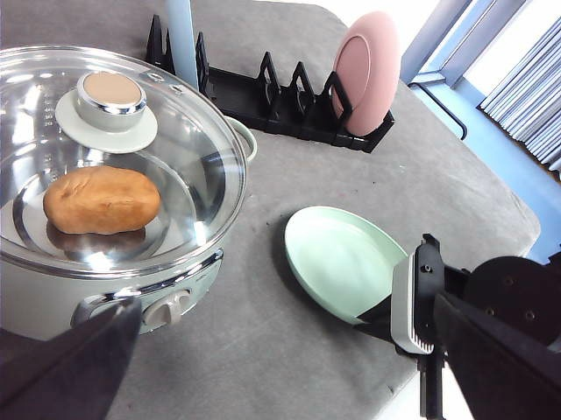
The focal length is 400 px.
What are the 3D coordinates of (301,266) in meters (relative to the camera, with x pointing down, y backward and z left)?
(0.074, -0.517, -0.013)

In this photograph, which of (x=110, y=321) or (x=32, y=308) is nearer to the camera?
(x=110, y=321)

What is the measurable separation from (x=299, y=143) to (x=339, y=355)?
1.190ft

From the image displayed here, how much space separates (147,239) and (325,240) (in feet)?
0.836

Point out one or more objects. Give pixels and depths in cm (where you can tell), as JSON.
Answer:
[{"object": "green plate", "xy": [342, 257], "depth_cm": 55.9}, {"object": "glass lid", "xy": [176, 167]}, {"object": "table", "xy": [264, 332], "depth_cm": 43.9}]

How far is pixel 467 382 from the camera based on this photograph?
0.097m

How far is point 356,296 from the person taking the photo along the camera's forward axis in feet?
1.730

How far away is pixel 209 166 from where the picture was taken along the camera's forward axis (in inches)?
16.10

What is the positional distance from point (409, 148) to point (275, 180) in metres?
0.372

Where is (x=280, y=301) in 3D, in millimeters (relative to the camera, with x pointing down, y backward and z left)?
(110, -473, 14)

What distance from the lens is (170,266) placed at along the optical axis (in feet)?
0.936

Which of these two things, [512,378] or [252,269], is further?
[252,269]

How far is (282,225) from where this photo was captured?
0.552 metres

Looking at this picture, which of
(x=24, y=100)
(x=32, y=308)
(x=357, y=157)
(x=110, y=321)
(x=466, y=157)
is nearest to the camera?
(x=110, y=321)

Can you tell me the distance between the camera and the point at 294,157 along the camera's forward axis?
65.6 centimetres

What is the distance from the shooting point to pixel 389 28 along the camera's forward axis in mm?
605

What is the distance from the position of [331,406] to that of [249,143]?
0.295 meters

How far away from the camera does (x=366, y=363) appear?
47.0 cm
